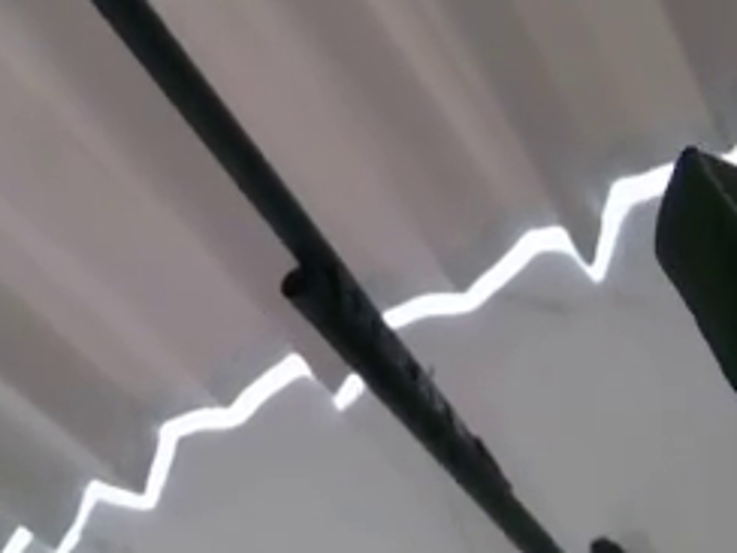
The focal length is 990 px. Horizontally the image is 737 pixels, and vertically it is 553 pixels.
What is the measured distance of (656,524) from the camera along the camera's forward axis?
1.18 metres

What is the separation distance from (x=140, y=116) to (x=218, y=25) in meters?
0.15

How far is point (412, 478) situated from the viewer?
4.477 ft

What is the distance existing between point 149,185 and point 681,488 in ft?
2.39

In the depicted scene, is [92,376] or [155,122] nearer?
[155,122]

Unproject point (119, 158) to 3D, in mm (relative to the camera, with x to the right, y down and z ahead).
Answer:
(-320, -151, 1227)

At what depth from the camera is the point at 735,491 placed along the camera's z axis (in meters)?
1.17

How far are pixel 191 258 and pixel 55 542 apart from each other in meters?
0.58

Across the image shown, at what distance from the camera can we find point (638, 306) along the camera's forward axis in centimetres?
137.5

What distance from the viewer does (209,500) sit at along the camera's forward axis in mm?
1498

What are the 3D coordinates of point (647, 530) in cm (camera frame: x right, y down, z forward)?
(30.4, 28.1, 118.0)

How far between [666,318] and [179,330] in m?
0.67

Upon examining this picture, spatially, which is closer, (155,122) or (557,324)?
(155,122)

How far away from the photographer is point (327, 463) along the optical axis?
57.06 inches

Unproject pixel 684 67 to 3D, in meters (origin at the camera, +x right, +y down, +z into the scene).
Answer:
(0.410, -0.279, 1.364)

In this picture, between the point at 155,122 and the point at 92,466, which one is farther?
the point at 92,466

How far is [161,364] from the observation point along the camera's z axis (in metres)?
1.49

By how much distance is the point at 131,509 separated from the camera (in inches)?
61.59

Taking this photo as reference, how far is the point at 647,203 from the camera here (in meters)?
1.44

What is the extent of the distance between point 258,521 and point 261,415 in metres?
0.19

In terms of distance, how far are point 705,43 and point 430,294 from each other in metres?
0.51
